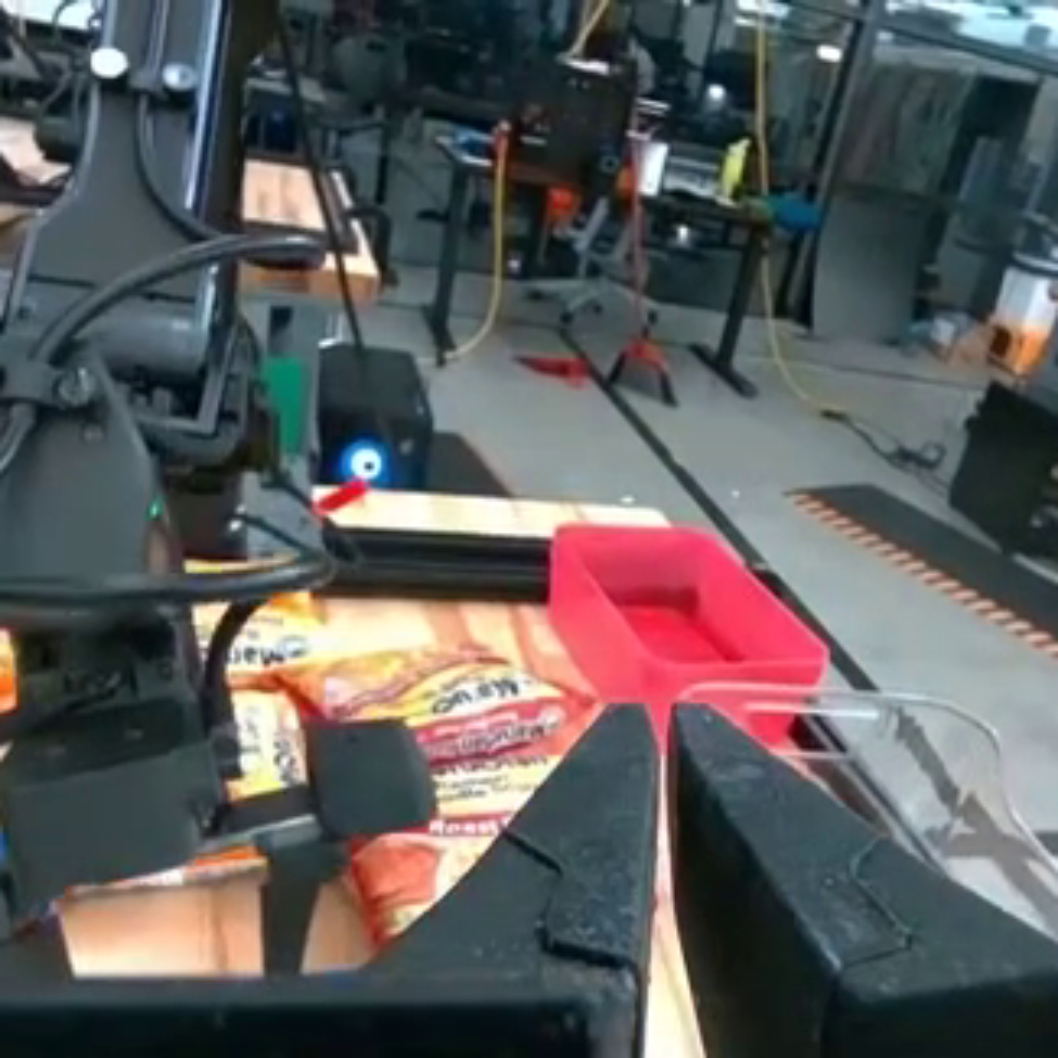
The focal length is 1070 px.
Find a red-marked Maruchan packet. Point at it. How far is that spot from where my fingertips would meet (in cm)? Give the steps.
Where the fingertips would meet: pixel (682, 761), depth ≈ 10.9 cm
Red-marked Maruchan packet: pixel (480, 711), depth ≈ 56.2 cm
Forward = object depth - fingertip depth = 56.2 - 10.9 = 45.3 cm
Right of the fingertips ≈ -6.3 cm
Down from the fingertips ≈ 5.0 cm
Distance = √(forward² + right² + down²) = √(45.3² + (-6.3)² + 5.0²) = 46.0 cm
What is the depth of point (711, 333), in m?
5.21
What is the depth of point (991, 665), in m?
2.82
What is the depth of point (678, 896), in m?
0.10
